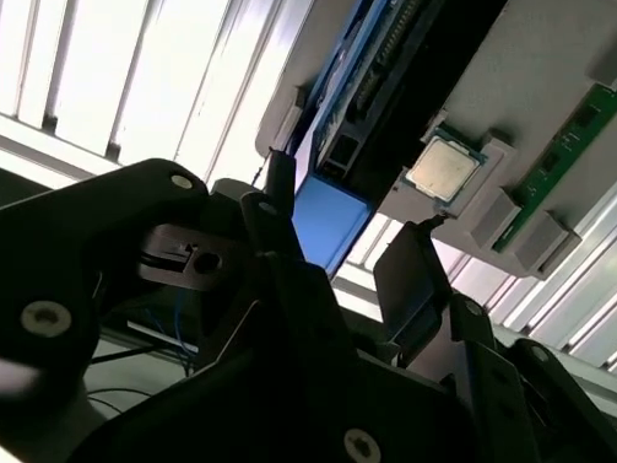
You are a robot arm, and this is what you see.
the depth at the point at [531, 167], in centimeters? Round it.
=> 29 centimeters
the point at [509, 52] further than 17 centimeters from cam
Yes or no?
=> yes
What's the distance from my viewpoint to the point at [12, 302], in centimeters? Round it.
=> 6 centimeters
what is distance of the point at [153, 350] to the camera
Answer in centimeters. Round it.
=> 124 centimeters
